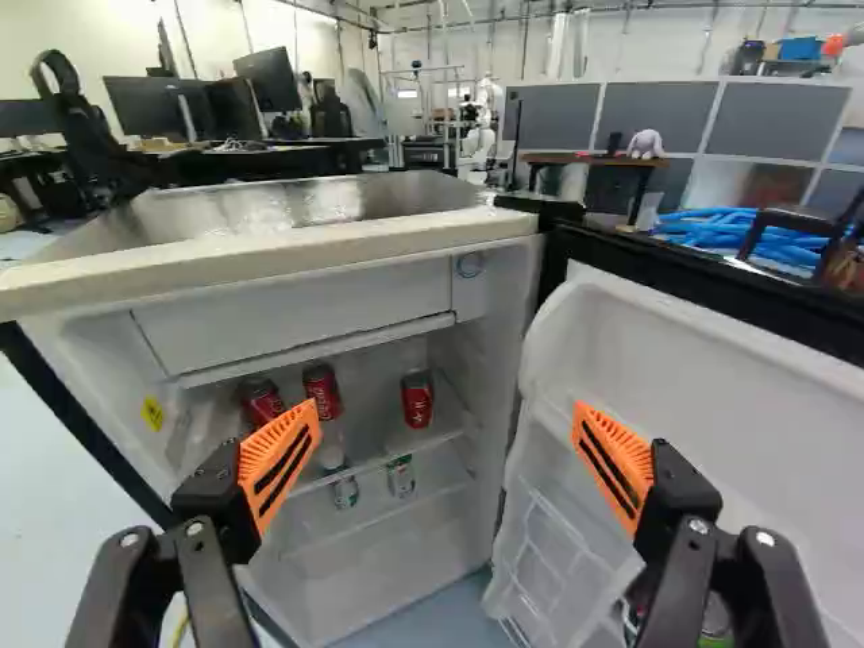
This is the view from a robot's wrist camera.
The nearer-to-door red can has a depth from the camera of 22.1in.
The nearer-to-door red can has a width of 2.3in.
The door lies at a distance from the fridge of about 12.2in.
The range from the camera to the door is 10.4in.
